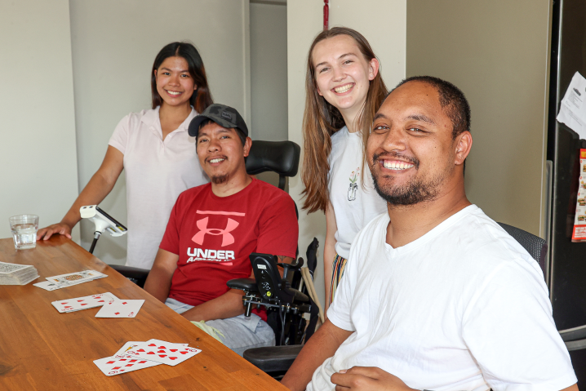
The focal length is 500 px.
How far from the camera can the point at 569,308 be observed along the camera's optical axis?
184cm

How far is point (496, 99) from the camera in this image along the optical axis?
6.22 ft

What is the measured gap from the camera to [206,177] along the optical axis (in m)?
2.71

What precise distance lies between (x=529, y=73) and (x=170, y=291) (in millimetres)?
1730

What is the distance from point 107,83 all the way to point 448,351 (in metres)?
3.87

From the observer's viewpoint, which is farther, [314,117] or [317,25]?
[317,25]

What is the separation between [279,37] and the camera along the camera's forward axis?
16.8 feet

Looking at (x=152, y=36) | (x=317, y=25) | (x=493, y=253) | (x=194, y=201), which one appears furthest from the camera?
(x=152, y=36)

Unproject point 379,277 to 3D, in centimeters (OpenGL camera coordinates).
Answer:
(21, -20, -123)

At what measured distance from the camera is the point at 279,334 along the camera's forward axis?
6.34ft

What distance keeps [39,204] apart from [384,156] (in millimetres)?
3379

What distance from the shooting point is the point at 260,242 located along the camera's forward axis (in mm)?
2115

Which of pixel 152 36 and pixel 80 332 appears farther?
pixel 152 36

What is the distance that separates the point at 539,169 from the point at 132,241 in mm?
2003

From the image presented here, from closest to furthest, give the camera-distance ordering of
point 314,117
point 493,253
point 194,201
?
point 493,253
point 314,117
point 194,201

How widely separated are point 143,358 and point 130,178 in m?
1.69

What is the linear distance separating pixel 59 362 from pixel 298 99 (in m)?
2.71

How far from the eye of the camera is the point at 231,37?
4.67m

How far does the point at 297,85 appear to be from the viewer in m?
3.58

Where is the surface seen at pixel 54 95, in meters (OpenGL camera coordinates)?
(-1.81, 0.76, -3.81)

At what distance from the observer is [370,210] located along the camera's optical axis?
1.78 metres

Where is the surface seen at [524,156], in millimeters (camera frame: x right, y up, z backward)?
(829, 140, -1800)

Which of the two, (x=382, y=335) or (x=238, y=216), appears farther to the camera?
(x=238, y=216)
